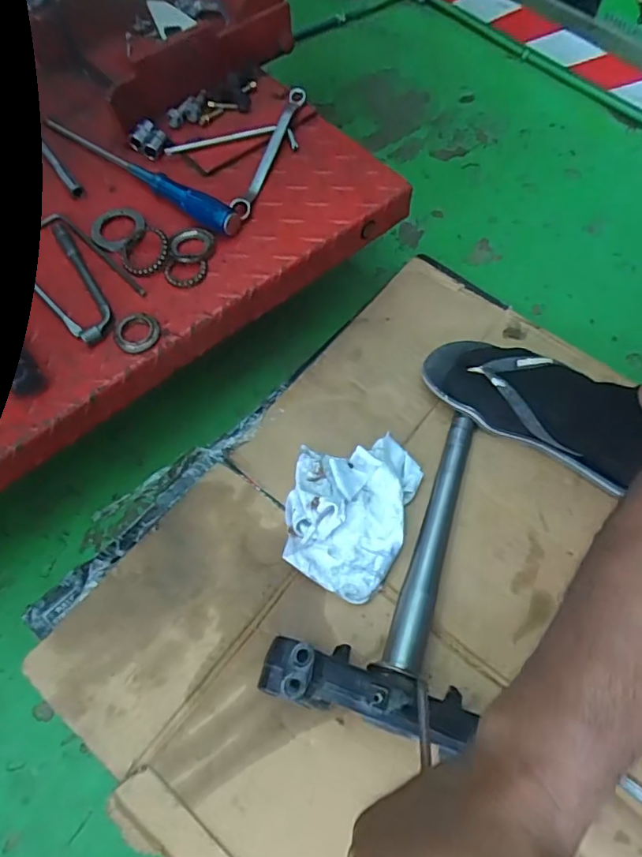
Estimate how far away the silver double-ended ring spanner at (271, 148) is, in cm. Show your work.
Edge pixels: (299, 87), (237, 215)
Actual size across the view ≈ 14.9 cm
Size in pixels = √((299 - 237)² + (215 - 87)²) = 142 px
Focal length ≈ 530 px
Distance from the camera = focal length × actual size / size in pixels = 530 × 14.9 / 142 = 55.6 cm
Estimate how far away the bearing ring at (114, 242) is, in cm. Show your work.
Edge pixels: (90, 229), (146, 229)
Actual size across the view ≈ 5.4 cm
Size in pixels = 146 - 90 = 56 px
Distance from the camera = focal length × actual size / size in pixels = 530 × 5.4 / 56 = 51.1 cm
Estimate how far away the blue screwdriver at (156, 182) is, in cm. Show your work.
Edge pixels: (48, 119), (234, 235)
Actual size across the view ≈ 22.6 cm
Size in pixels = √((234 - 48)² + (235 - 119)²) = 219 px
Distance from the camera = focal length × actual size / size in pixels = 530 × 22.6 / 219 = 54.7 cm
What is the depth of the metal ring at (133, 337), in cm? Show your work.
Edge pixels: (113, 334), (161, 334)
Actual size across the view ≈ 4.3 cm
Size in pixels = 161 - 113 = 48 px
Distance from the camera = focal length × actual size / size in pixels = 530 × 4.3 / 48 = 47.5 cm
